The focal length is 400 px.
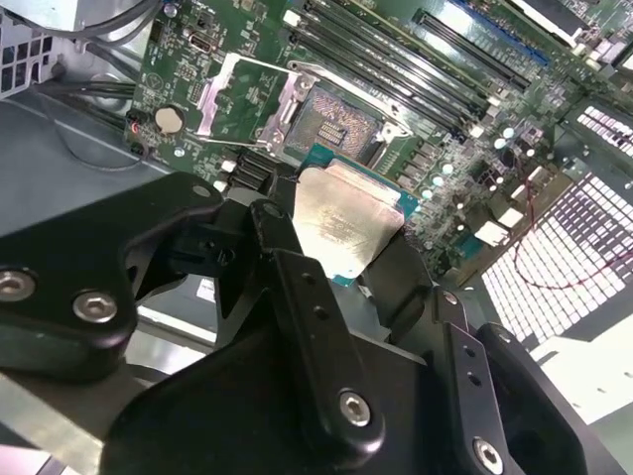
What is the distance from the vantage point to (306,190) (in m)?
0.138

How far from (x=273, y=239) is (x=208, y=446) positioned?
0.173ft

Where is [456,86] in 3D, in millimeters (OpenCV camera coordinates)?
(99, -106, 275)

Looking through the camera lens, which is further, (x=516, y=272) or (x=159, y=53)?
(x=516, y=272)

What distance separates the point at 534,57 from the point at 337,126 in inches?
5.40

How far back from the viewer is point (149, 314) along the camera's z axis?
210mm

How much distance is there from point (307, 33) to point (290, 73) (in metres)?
0.028

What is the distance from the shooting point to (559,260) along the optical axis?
0.265 meters

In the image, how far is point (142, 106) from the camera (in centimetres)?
29.4

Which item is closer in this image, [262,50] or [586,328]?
[586,328]

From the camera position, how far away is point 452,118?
28.8cm

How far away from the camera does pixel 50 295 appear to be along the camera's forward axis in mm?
57

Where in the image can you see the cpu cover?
(213, 98)

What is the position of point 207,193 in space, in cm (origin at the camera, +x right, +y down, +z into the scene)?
(-2.8, -1.1, 10.3)

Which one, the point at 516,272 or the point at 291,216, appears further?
the point at 516,272

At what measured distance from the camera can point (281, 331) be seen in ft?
0.251

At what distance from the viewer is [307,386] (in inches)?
2.46

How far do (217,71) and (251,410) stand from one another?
267 millimetres
